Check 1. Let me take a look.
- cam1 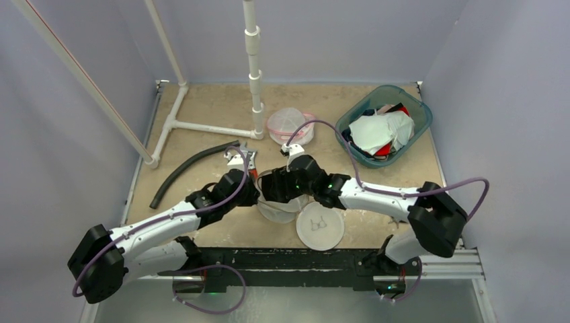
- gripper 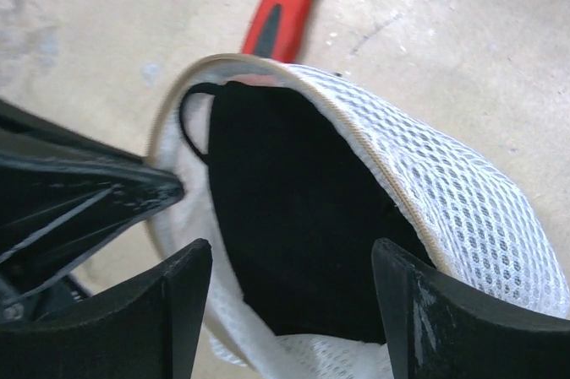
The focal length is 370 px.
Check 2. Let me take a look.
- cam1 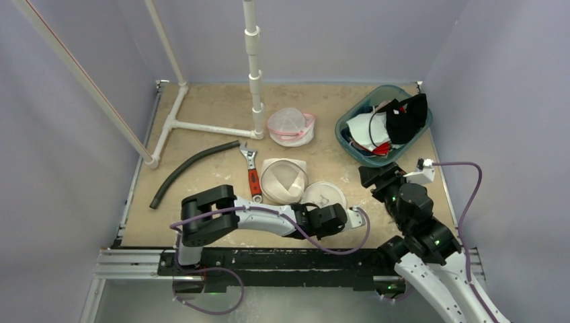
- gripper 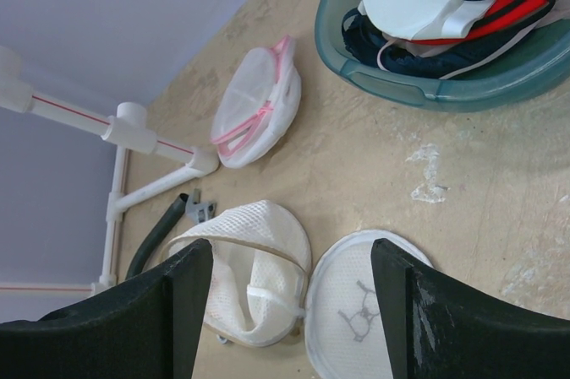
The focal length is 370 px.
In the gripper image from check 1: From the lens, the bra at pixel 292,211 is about 16.8 cm away.
